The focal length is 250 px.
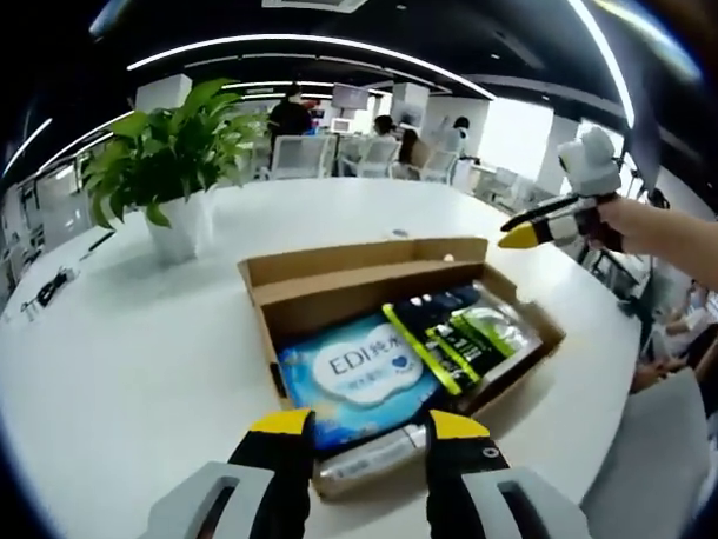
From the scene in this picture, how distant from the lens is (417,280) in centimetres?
27.2

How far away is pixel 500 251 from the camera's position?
0.585m

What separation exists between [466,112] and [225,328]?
6.484 m

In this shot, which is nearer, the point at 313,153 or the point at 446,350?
the point at 446,350

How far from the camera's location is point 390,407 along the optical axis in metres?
0.181

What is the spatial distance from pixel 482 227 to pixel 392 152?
2.113 m

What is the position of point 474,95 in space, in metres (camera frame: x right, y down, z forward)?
(2.649, -4.227, 4.350)

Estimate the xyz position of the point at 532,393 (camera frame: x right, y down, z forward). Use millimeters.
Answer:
(223, 154, 230)

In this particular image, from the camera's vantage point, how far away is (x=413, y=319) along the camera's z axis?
0.805ft

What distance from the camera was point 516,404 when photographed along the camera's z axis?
0.219 metres

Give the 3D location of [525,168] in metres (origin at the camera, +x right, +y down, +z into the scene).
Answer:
(3.373, -2.179, 3.967)

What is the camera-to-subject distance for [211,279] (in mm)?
362

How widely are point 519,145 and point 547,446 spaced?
567.8 centimetres

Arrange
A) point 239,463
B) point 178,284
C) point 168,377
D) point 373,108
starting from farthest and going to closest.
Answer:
point 373,108
point 178,284
point 168,377
point 239,463

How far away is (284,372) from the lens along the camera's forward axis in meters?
0.202

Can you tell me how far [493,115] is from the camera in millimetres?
4198

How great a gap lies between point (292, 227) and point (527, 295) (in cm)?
53.3

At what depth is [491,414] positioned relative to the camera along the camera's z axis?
21.0cm

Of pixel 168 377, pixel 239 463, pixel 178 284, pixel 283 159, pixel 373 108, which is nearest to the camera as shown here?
pixel 239 463

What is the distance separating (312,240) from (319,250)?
13.8 centimetres

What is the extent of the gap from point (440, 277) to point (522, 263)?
42.1 cm

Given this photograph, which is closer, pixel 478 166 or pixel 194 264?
pixel 194 264

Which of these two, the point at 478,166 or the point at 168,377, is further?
the point at 478,166
